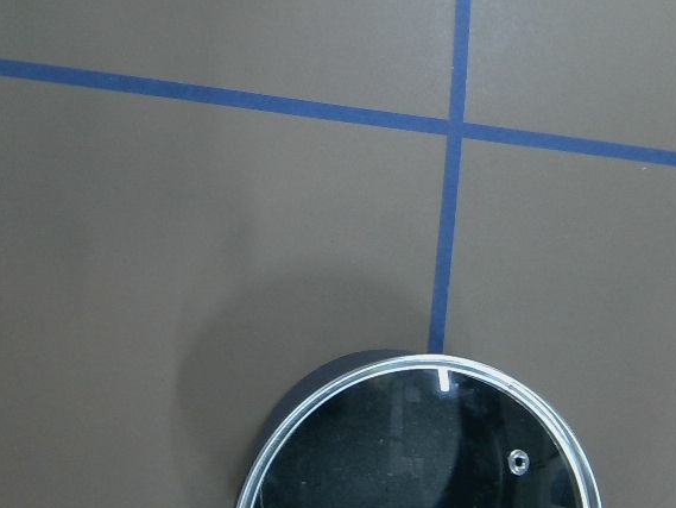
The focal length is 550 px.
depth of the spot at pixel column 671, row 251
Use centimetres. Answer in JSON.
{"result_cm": 36.9}
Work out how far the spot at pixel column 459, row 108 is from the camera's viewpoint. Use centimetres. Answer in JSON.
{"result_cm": 35.5}
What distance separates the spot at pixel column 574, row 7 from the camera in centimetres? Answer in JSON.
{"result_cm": 37.0}
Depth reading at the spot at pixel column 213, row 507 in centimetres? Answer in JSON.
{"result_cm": 32.1}
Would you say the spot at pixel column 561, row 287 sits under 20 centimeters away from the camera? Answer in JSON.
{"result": false}
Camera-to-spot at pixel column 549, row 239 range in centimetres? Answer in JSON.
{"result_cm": 35.8}
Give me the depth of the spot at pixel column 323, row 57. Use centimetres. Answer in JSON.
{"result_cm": 34.6}
